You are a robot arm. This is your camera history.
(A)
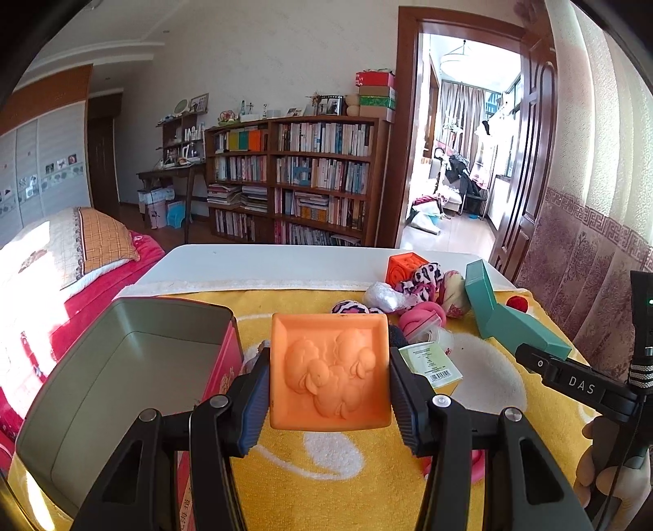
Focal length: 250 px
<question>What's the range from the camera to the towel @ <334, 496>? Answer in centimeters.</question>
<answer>13.6 centimetres</answer>
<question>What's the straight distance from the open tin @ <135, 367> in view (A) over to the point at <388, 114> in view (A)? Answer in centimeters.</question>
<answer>162.1 centimetres</answer>
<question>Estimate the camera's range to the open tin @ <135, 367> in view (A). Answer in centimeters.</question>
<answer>21.1 centimetres</answer>
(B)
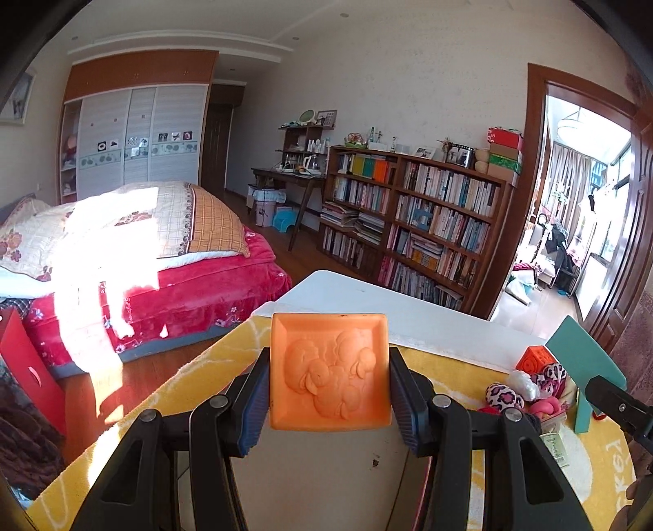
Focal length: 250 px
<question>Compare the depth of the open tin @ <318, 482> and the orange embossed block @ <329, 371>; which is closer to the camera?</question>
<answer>The orange embossed block</answer>
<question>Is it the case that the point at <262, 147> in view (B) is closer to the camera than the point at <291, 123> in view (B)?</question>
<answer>No</answer>
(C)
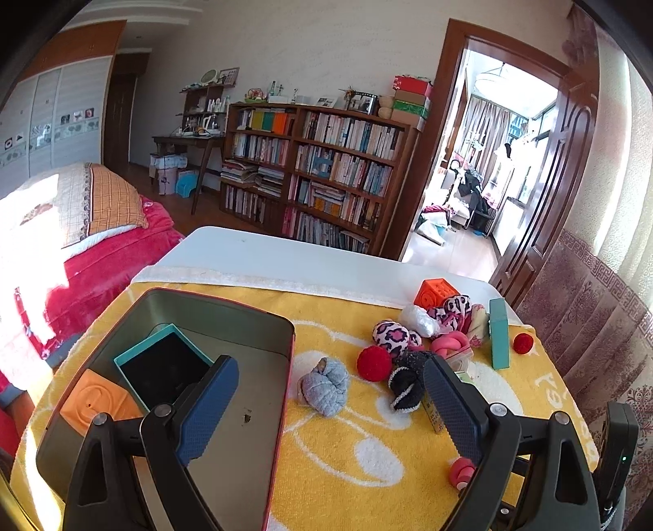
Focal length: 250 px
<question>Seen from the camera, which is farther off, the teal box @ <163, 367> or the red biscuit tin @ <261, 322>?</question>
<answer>The red biscuit tin</answer>
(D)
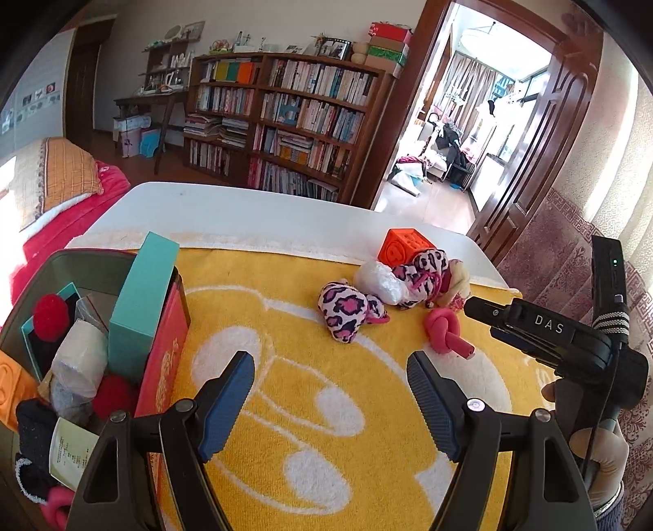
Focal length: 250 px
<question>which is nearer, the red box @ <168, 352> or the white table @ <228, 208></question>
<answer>The red box</answer>
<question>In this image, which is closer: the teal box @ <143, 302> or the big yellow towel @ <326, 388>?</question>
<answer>The teal box</answer>
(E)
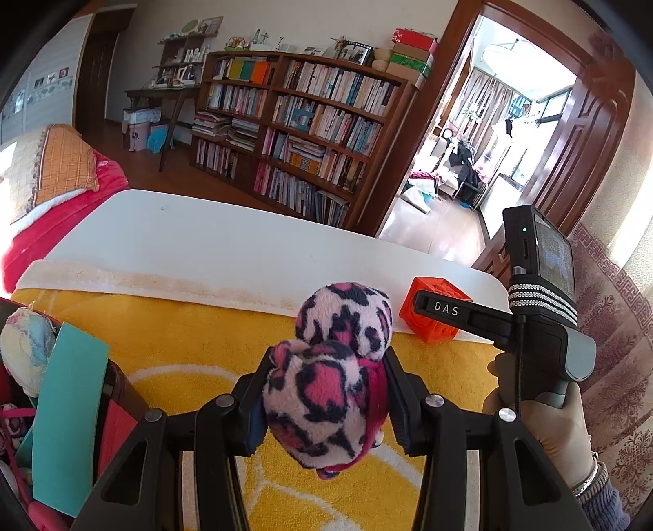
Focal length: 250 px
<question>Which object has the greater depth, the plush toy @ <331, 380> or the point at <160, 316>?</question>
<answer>The point at <160, 316></answer>
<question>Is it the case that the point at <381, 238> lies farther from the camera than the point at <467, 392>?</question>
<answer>Yes</answer>
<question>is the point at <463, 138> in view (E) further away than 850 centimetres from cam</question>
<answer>No</answer>
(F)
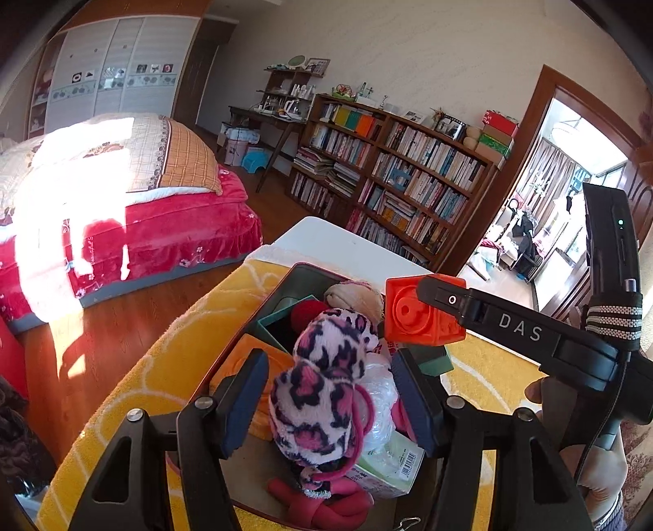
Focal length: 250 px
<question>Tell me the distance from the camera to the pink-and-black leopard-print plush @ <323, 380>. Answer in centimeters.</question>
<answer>11.7 centimetres</answer>
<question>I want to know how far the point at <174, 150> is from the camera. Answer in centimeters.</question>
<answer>89.7 centimetres</answer>
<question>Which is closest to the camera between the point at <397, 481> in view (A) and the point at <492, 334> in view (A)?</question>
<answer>The point at <397, 481> in view (A)</answer>
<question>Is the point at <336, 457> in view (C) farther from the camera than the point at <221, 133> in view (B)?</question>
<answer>No</answer>
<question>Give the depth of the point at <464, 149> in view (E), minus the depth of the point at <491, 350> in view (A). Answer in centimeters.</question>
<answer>309.7 centimetres</answer>
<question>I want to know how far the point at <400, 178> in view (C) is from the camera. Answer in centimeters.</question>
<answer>147.8 centimetres</answer>
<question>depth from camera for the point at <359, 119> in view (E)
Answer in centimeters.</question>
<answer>116.9 centimetres</answer>
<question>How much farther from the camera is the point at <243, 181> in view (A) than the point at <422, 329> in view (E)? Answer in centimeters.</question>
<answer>164.6 centimetres</answer>
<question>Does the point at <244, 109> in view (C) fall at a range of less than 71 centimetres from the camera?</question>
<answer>No</answer>
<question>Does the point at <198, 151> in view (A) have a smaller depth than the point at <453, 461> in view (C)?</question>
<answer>No</answer>
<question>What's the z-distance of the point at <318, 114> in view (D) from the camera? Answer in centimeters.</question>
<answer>128.9 centimetres</answer>
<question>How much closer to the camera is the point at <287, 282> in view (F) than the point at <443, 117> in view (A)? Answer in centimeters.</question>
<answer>322.8 centimetres</answer>
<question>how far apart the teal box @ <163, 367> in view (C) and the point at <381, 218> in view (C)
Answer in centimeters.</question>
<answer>151.1 centimetres</answer>
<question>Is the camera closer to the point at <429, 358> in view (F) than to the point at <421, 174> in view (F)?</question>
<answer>Yes</answer>
